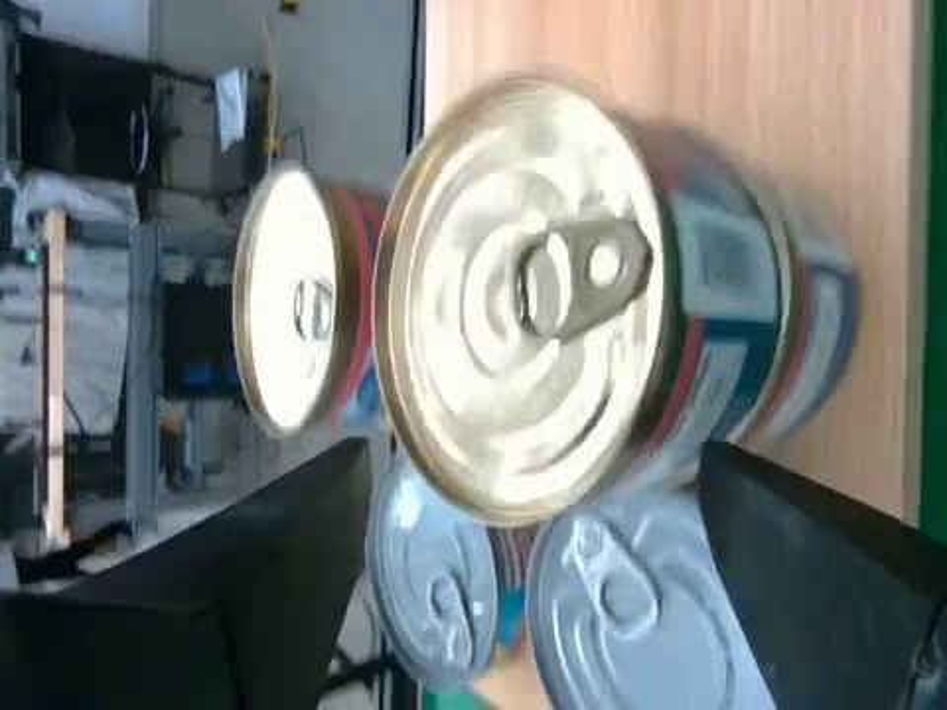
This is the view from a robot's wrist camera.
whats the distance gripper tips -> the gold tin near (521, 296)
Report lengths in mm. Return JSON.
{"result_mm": 32}

